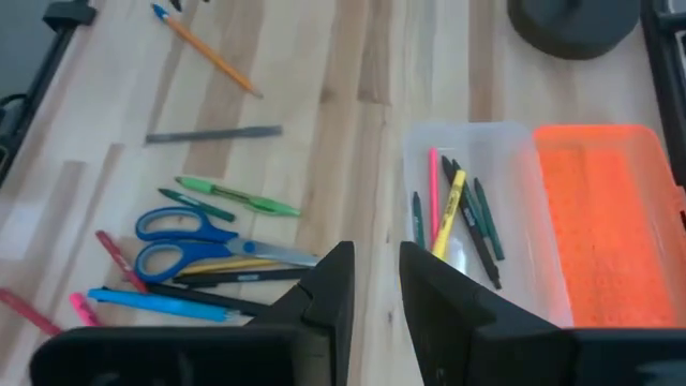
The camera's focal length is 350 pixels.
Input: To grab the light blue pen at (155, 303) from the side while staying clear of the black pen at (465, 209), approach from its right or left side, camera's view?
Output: left
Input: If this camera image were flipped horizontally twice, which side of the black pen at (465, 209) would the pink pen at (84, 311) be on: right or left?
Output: left
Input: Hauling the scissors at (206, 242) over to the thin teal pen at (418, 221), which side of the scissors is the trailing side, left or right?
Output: left
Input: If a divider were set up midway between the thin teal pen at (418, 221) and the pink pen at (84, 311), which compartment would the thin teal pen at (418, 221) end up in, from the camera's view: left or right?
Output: right
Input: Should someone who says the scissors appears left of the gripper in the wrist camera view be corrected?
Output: no
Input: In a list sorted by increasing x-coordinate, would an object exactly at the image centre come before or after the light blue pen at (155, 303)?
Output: after
